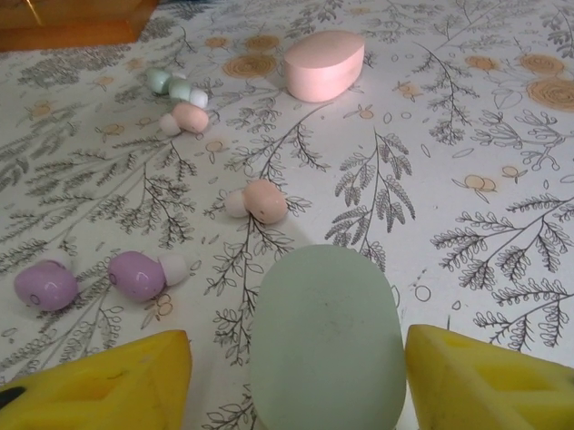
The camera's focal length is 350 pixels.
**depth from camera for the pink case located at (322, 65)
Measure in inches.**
7.9 in

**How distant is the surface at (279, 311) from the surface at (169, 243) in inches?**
2.9 in

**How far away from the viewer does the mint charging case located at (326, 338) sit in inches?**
3.4 in

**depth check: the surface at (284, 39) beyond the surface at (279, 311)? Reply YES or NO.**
YES

